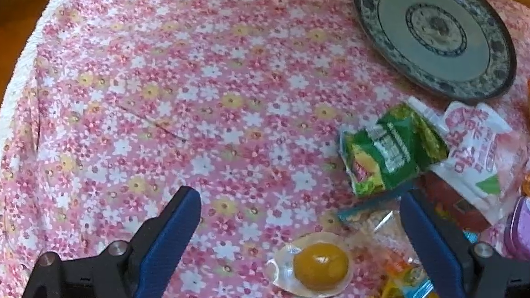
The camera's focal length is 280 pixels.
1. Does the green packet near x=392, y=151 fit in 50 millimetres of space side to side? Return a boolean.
True
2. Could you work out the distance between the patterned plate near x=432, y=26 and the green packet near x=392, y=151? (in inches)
It's about 6.4 inches.
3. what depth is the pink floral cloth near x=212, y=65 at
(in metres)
Depth: 0.191 metres.
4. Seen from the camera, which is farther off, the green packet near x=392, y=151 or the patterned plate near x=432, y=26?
My answer is the patterned plate.
